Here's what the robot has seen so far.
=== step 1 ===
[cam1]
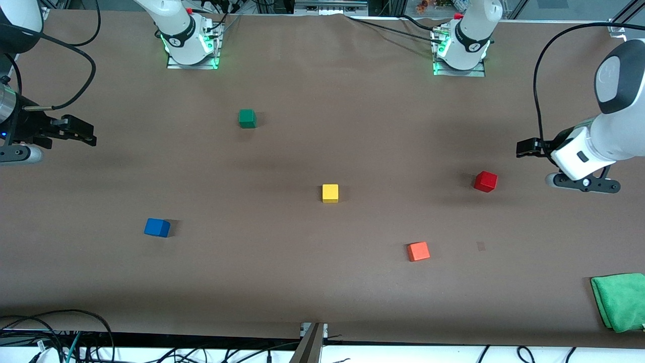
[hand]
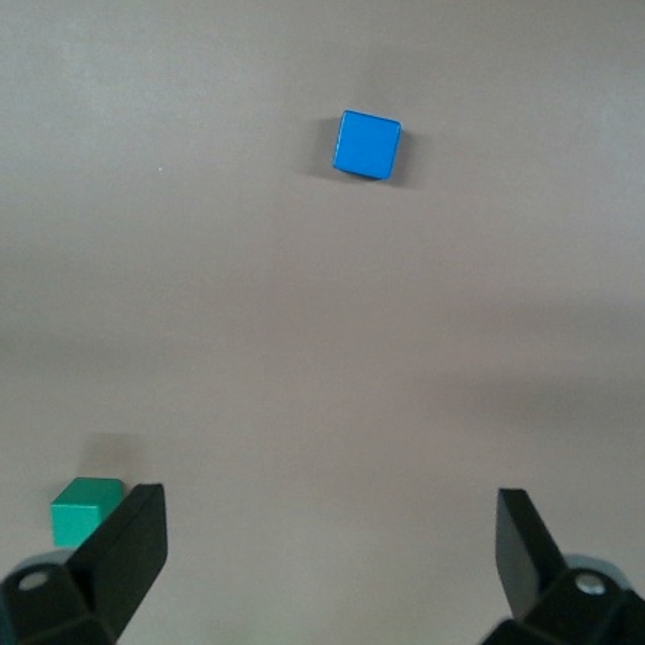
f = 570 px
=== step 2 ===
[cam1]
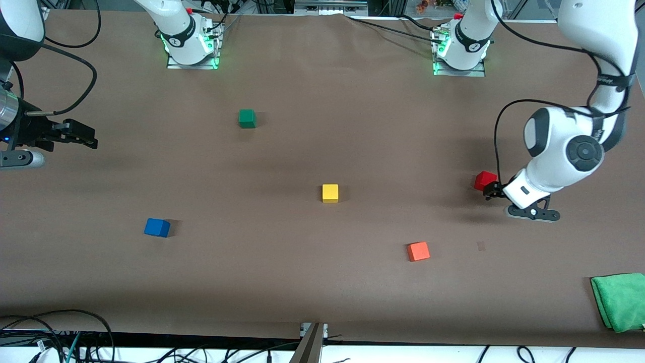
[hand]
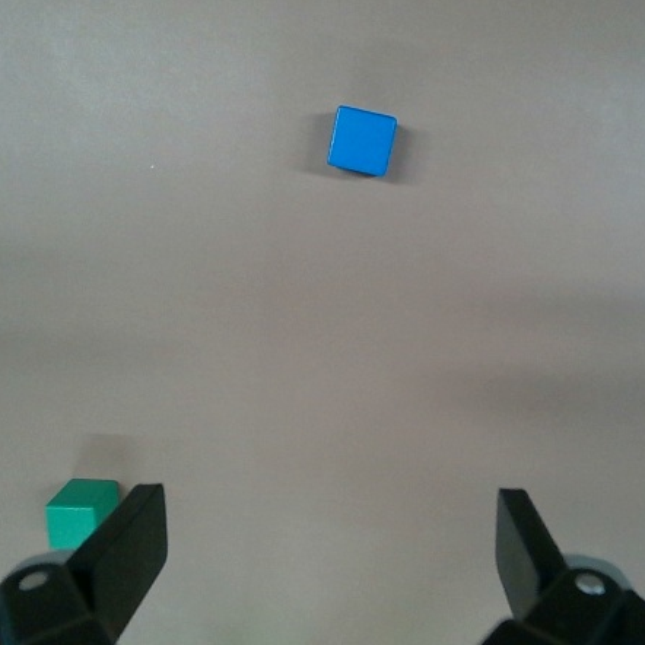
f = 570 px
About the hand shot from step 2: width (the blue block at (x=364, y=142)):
2.0 inches.
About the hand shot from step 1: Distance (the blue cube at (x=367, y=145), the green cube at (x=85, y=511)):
17.5 inches.
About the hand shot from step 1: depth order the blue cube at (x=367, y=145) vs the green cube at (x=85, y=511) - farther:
The green cube.
